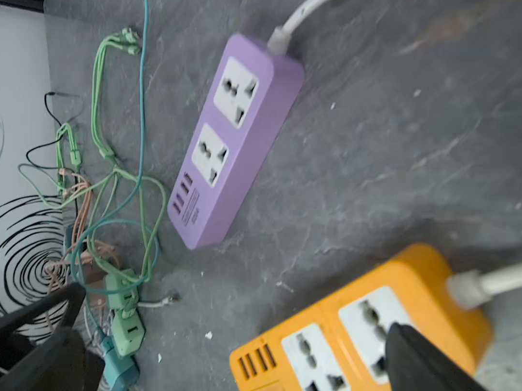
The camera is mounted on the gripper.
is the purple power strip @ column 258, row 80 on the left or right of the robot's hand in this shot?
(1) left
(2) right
(2)
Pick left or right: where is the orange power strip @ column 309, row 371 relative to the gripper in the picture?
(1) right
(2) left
(1)
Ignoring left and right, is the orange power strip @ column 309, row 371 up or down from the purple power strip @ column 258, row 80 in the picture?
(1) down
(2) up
(1)
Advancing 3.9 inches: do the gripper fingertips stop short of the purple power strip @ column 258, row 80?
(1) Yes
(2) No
(1)
